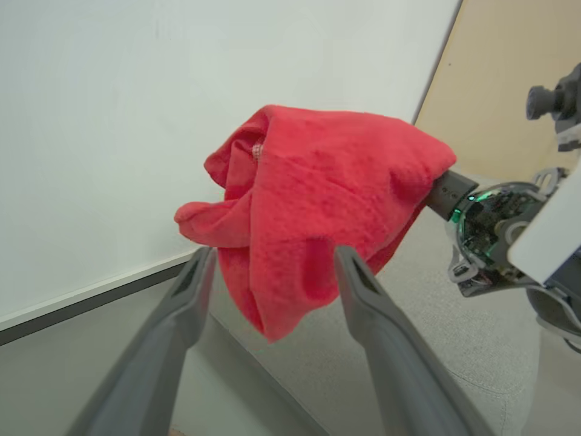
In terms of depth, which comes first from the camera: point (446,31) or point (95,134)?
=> point (95,134)
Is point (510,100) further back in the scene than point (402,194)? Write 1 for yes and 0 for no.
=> 1
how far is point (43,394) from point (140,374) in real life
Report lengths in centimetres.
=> 69.2
